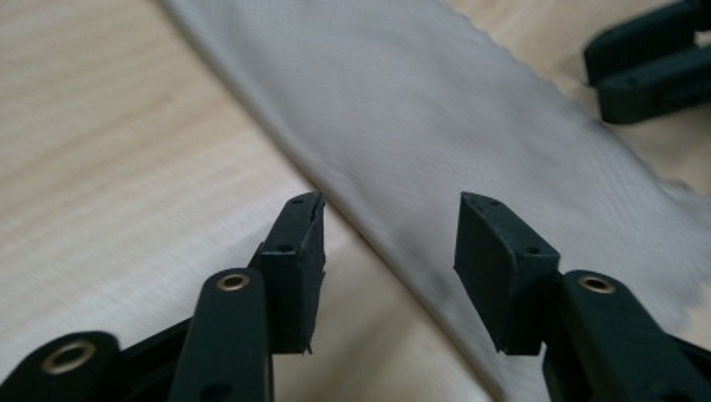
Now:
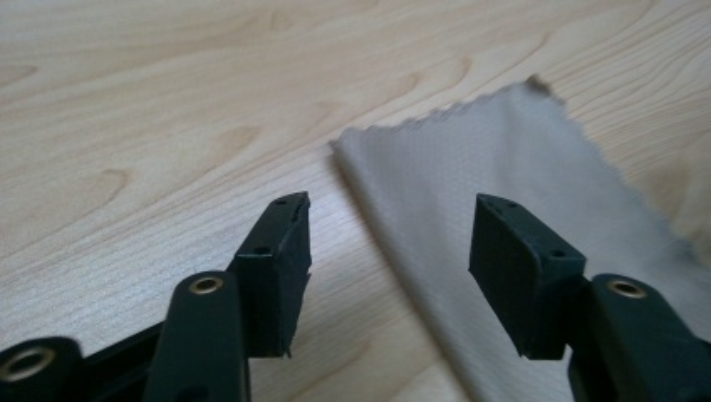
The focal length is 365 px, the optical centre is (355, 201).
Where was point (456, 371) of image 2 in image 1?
[246, 108]
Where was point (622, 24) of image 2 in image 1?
out of view
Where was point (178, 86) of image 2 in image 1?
out of view
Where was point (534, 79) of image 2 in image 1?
out of view
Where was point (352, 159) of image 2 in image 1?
out of view
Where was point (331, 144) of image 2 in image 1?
out of view
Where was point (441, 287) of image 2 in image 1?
[238, 58]
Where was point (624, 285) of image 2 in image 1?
on the gripper
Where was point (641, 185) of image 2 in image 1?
out of view
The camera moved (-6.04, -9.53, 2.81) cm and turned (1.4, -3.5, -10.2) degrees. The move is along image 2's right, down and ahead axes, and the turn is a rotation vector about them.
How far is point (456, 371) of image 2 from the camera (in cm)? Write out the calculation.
Match in image 1: (246, 108)
Lens distortion: small
Corrected for the turn = (246, 108) rotated by (-1.4, 3.5, 10.2) degrees = (287, 103)
Parallax in y = 103 - 371 = -268 px
Pixels from centre = 103 - 201 = -98 px
Depth = (focal length × move down - pixels from centre × move ahead) / parallax = (365 × (-9.53) - (-98) × 2.81) / (-268) = (-3478.45 - (-275.38)) / (-268) = -3203.07 / (-268) = 12.0 cm
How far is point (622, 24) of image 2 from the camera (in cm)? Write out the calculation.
Match in image 1: out of view, so can't triangulate
Estimated depth ≈ 23.3 cm
